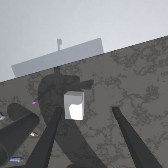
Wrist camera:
Operator: For the fingertips to meet the pen at 17,159, what sideways, vertical and forward/back shift is required? Use cm.
Robot: left 27.5, then down 33.2, then forward 3.8
Operator: For a straight-on approach to the cup, what lateral and vertical repositioning does the gripper need first? Use cm.
Robot: left 16.7, then down 10.9
Operator: Checking alignment with the block: does the arm go left or right?
Robot: left
